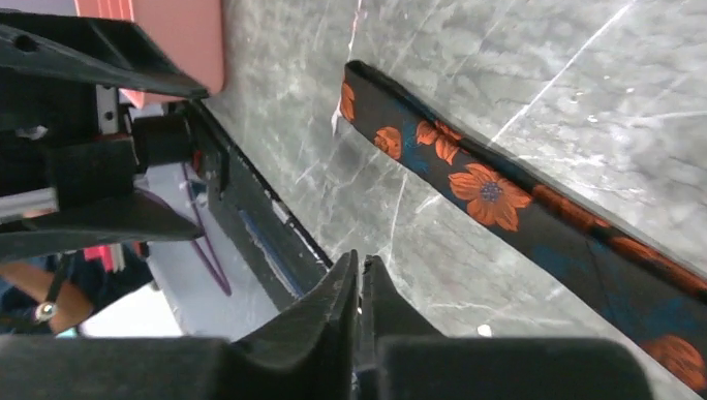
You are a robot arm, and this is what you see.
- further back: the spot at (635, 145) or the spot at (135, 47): the spot at (135, 47)
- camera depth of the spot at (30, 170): 27.7cm
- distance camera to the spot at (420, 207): 27.6cm
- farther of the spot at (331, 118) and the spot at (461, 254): the spot at (331, 118)
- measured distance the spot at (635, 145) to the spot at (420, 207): 13.0cm
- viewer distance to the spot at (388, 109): 25.4cm
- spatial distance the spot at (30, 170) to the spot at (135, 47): 9.8cm
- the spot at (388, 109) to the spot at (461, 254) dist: 9.3cm
